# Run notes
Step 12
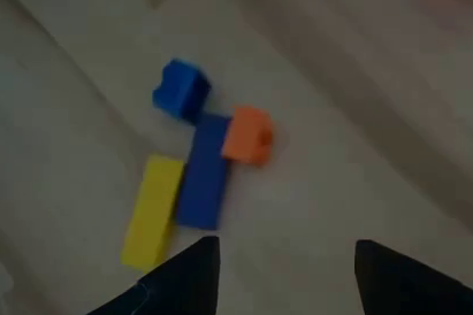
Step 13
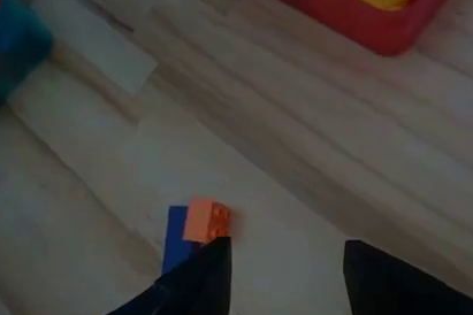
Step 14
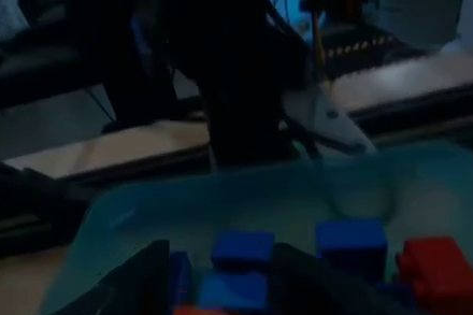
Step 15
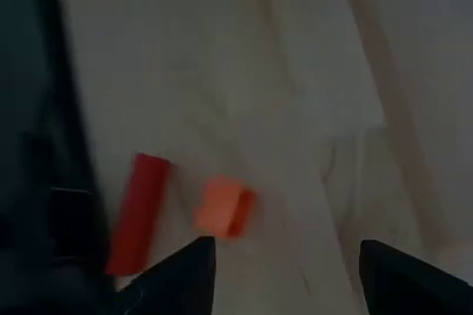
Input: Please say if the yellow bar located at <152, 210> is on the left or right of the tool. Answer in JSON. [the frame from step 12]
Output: {"answer": "left"}
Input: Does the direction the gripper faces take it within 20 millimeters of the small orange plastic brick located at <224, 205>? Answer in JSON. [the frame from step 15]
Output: {"answer": false}
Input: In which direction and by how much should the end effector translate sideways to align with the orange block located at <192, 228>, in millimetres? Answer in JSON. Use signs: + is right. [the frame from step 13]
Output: {"right_mm": -57}
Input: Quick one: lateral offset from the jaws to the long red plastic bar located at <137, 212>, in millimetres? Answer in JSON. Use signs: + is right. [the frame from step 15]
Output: {"right_mm": -82}
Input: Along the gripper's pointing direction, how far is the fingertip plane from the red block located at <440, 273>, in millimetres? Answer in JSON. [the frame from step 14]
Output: {"answer_mm": 28}
